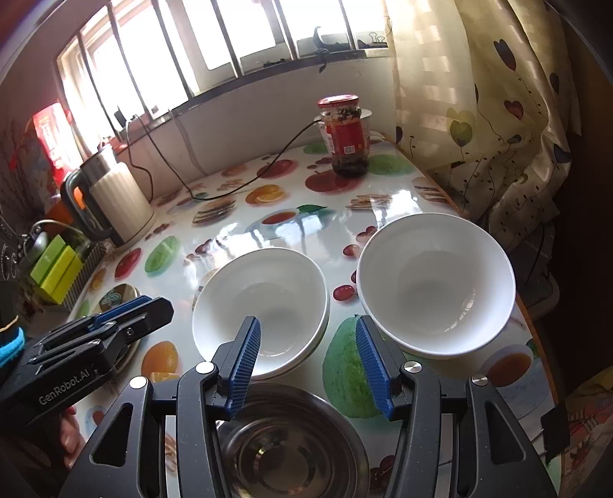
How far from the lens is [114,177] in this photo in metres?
0.363

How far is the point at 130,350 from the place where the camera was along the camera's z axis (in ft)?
0.720

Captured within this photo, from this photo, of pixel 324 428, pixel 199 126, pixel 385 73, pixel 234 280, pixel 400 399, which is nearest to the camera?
pixel 400 399

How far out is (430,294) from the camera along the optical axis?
6.57 inches

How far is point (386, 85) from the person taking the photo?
438 millimetres

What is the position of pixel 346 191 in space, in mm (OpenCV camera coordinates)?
(63, -108, 352)

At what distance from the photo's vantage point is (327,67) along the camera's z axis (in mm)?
412

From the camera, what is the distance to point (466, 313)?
0.140m

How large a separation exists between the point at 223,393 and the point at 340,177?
38.4 cm

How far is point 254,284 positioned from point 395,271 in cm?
11.7

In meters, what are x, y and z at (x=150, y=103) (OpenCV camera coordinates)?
(-0.432, -0.435, 0.436)

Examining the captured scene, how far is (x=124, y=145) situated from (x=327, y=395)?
0.779m

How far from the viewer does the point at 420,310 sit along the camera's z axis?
0.168 m

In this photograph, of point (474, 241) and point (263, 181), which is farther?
point (263, 181)

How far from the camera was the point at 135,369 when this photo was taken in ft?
0.712

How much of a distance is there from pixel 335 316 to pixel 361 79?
1.784 ft

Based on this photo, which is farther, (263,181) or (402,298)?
(263,181)
